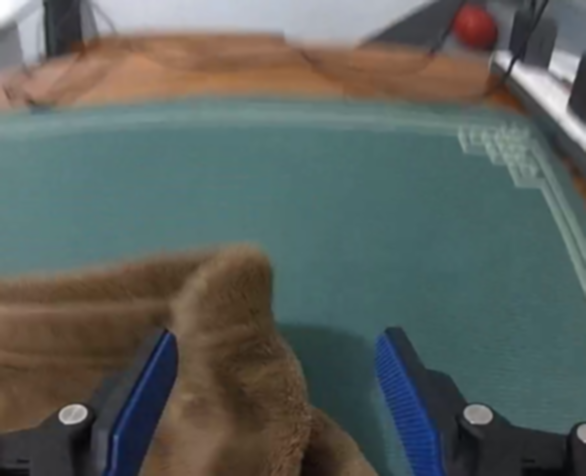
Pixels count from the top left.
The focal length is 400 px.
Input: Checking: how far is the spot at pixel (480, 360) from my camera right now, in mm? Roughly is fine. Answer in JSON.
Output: {"estimate_mm": 176}
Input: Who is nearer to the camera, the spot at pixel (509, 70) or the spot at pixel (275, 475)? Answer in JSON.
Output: {"estimate": "spot at pixel (275, 475)"}
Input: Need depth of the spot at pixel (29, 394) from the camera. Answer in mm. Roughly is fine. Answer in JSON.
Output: {"estimate_mm": 143}
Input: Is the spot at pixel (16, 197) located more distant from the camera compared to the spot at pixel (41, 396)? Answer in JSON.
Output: {"estimate": true}
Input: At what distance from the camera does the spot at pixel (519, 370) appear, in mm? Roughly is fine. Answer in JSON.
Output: {"estimate_mm": 170}
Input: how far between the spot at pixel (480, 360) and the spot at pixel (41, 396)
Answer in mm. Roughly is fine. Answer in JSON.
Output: {"estimate_mm": 206}
